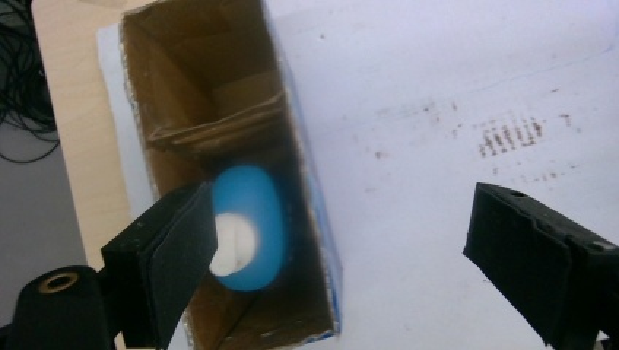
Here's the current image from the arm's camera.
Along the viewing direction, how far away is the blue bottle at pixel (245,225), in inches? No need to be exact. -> The depth is 7 in.
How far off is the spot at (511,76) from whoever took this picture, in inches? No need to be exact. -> Estimated at 14 in.
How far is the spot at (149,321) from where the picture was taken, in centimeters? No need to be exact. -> Depth: 7 cm.
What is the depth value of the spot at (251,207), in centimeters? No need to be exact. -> 19 cm.
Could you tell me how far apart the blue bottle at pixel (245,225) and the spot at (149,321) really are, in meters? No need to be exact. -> I get 0.11 m.
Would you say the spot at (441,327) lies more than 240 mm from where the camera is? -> Yes
